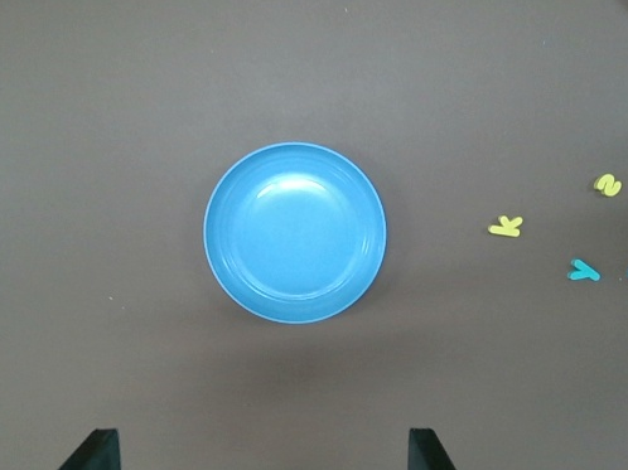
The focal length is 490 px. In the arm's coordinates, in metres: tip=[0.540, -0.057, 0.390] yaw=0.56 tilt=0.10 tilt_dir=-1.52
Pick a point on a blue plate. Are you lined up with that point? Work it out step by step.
Blue plate: pixel (295, 232)
Going straight down, the gripper lands at: (303, 250)
Offset right in the image ≈ -0.008 m
Offset up in the image ≈ 0.021 m
Image right, in the arm's axes = (cos(yaw), sin(yaw)) = (cos(0.56), sin(0.56)) = (0.847, 0.531)
Image up, in the arm's axes = (-sin(yaw), cos(yaw)) = (-0.531, 0.847)
Move = offset right × image right + offset up × image up = -0.008 × (0.847, 0.531) + 0.021 × (-0.531, 0.847) = (-0.018, 0.014) m
New position = tip + move = (0.540, -0.057) + (-0.018, 0.014) = (0.522, -0.043) m
Distance to move = √((-0.018)² + 0.014²) = 0.023 m
Lined up (within 0.02 m)? 0.023 ≥ 0.02, so no
